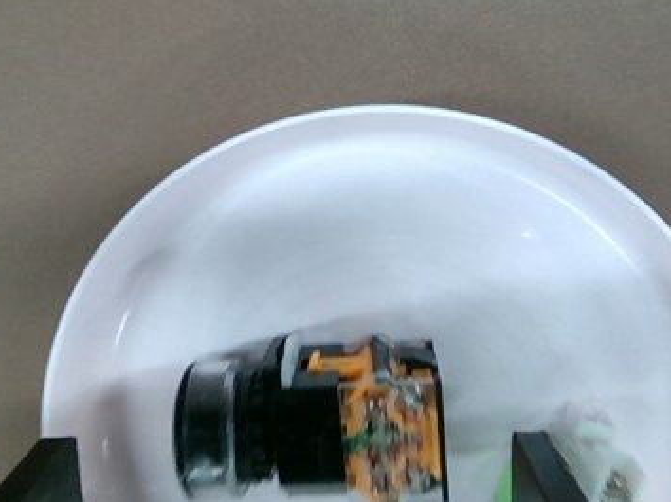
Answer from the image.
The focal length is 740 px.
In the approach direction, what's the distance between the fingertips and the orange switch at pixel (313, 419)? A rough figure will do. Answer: I'd say 2 centimeters.
